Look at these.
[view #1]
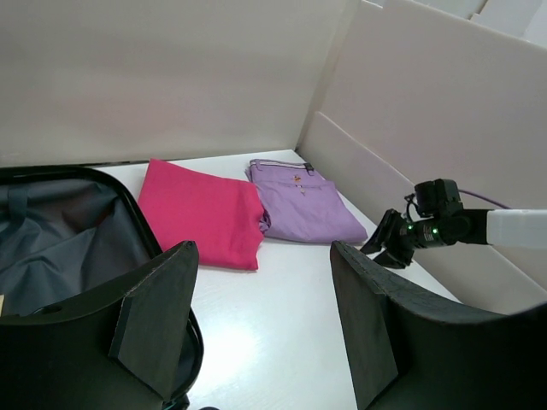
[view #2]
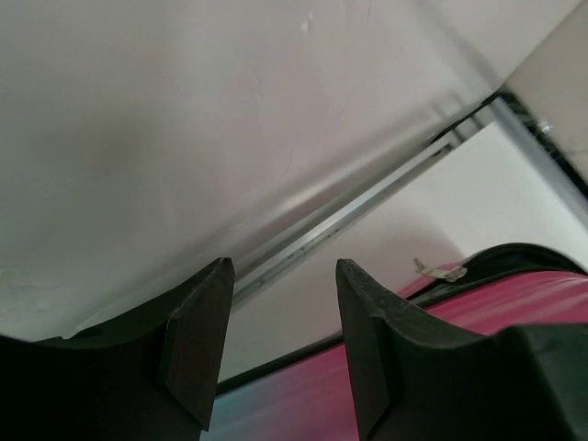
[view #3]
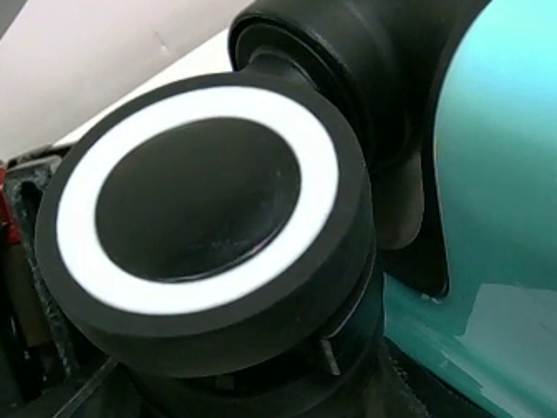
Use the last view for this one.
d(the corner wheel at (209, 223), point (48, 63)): 21.9 in
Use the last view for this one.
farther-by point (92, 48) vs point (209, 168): 20.0 in
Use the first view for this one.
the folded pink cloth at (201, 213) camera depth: 26.7 in
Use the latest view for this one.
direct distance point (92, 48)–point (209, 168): 21.7 in
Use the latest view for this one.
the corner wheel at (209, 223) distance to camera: 4.3 in
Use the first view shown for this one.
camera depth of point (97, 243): 20.6 in
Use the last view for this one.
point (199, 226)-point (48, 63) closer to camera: point (199, 226)
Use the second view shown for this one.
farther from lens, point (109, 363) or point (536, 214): point (536, 214)
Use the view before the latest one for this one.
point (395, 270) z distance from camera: 14.8 in
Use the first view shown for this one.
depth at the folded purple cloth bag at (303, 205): 33.1 in
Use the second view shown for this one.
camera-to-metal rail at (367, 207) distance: 15.3 in
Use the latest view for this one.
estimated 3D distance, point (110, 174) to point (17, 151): 22.0 in
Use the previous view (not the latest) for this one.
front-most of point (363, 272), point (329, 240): point (363, 272)
